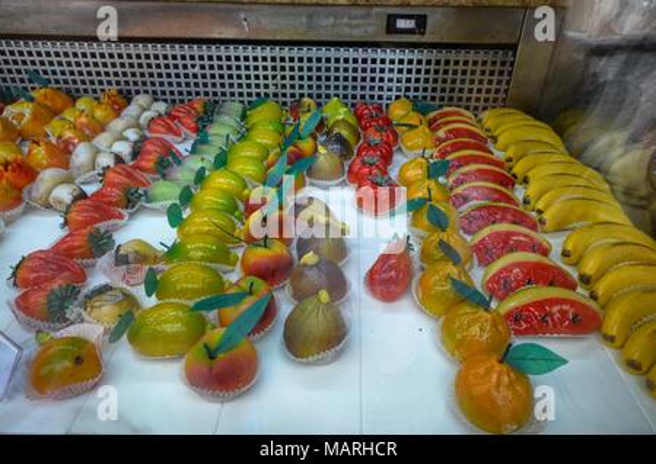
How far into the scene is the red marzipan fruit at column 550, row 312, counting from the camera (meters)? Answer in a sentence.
The range from the camera to the red marzipan fruit at column 550, row 312 is 0.447 m.
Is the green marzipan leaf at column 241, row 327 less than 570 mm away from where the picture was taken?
Yes
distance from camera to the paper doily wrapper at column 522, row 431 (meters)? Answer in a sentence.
The distance from the camera to the paper doily wrapper at column 522, row 431 is 0.393 m.
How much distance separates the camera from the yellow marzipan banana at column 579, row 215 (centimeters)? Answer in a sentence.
In camera coordinates, the yellow marzipan banana at column 579, row 215 has a depth of 53.4 cm.
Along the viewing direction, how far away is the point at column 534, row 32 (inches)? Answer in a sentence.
In camera coordinates, the point at column 534, row 32 has a depth of 25.1 in.
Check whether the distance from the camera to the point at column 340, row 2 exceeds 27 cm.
Yes
